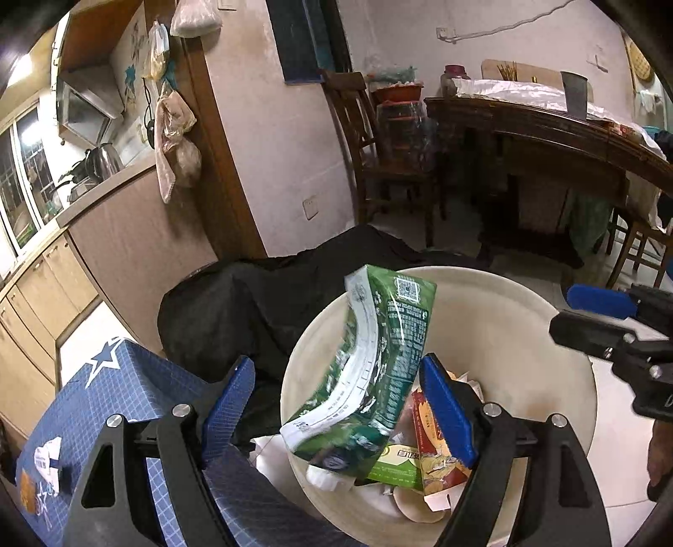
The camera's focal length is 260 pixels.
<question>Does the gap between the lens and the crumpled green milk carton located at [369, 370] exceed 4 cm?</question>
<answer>Yes</answer>
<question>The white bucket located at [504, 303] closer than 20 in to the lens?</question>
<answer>Yes</answer>
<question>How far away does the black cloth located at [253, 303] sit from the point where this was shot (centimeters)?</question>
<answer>About 69.1 cm</answer>
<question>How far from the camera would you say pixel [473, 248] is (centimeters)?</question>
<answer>About 112.7 cm</answer>
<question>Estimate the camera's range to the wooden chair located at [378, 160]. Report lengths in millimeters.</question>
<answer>About 1303 mm</answer>
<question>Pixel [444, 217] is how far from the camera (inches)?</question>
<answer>About 55.3 in</answer>
